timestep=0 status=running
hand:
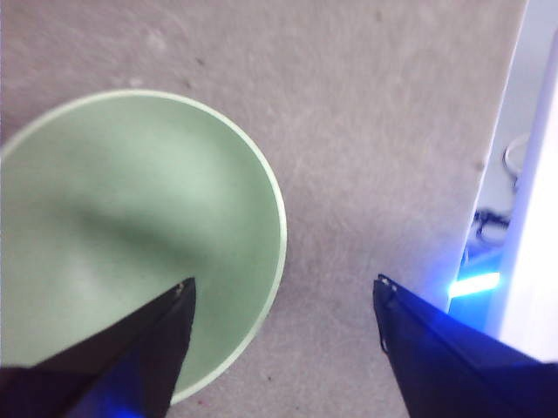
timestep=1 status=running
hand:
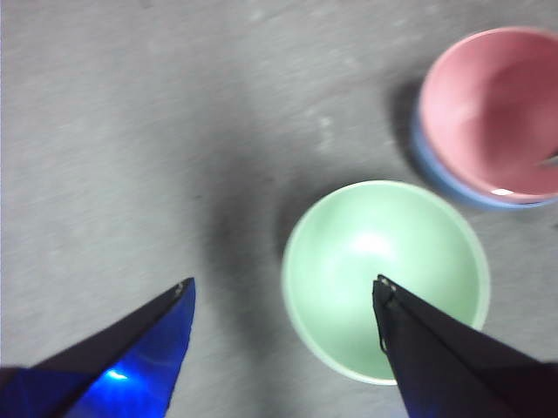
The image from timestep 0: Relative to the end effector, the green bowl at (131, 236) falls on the left.
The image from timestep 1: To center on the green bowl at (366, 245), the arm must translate right.
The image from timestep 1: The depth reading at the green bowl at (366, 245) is 36.9 cm.
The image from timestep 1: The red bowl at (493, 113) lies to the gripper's right.
